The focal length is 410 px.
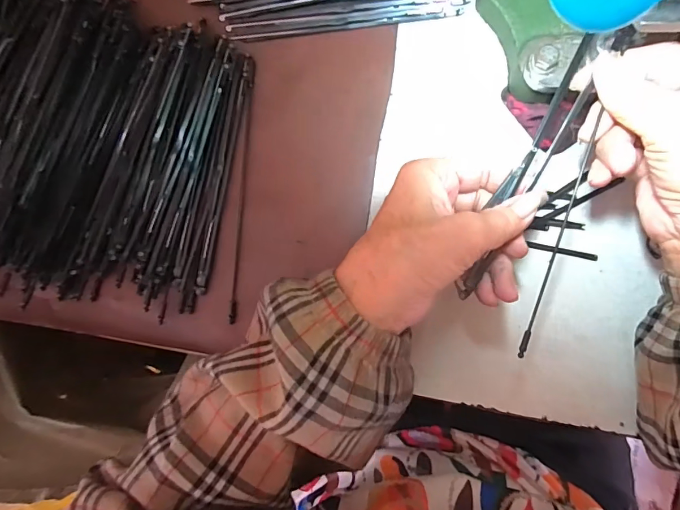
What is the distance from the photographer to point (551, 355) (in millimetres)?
268

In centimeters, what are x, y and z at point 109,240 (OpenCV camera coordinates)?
(-17.1, -1.1, 32.2)

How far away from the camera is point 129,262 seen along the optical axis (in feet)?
1.034

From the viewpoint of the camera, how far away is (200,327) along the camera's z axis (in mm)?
311

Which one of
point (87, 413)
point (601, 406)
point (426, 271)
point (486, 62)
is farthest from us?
point (87, 413)

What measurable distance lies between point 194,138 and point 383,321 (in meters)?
0.215

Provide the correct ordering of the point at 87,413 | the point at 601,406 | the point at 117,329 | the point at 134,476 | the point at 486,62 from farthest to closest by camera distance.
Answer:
the point at 87,413, the point at 117,329, the point at 486,62, the point at 601,406, the point at 134,476

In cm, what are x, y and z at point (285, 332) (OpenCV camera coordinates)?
(-2.5, 3.7, 19.7)

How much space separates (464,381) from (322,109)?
228 mm

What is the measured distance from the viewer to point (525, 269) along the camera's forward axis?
10.81 inches

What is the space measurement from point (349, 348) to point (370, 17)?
0.843 feet

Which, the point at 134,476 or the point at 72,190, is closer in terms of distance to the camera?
the point at 134,476

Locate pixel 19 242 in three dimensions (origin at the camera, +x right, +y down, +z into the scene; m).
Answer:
(-0.223, -0.009, 0.307)

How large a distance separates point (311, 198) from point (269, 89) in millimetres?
95

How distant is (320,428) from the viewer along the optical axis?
0.196m

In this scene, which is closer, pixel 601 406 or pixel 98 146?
pixel 601 406

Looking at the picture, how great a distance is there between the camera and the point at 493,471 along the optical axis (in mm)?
332

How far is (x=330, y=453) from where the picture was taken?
208 mm

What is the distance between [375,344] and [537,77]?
20.1cm

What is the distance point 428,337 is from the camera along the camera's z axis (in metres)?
0.281

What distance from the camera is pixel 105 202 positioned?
1.056 ft

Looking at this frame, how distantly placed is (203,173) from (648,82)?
0.970 ft

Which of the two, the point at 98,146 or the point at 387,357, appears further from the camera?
the point at 98,146
